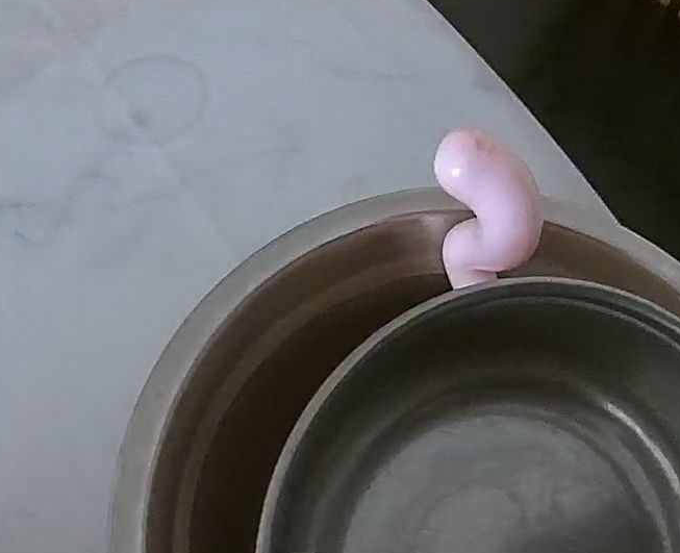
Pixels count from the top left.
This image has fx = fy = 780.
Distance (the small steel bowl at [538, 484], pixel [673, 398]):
3.7 centimetres
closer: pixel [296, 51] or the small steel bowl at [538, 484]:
the small steel bowl at [538, 484]
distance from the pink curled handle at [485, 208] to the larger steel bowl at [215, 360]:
7.1 centimetres
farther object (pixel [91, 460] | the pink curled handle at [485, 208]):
pixel [91, 460]
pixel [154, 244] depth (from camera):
25.9 centimetres
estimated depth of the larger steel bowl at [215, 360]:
17.6 centimetres
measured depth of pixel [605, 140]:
71.8 centimetres
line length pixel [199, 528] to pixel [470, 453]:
6.4 centimetres
